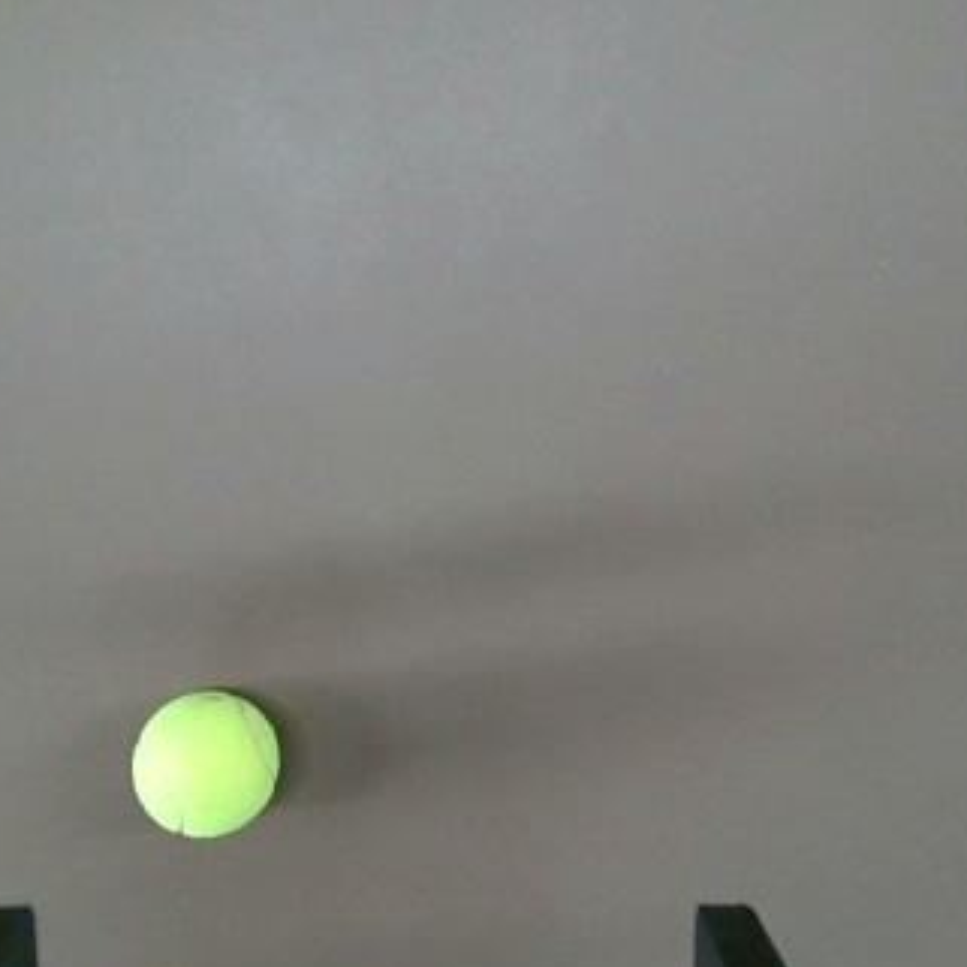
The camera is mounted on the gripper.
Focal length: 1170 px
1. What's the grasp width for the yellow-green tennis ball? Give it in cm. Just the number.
6.5
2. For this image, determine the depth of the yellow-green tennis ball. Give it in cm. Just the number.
52.2
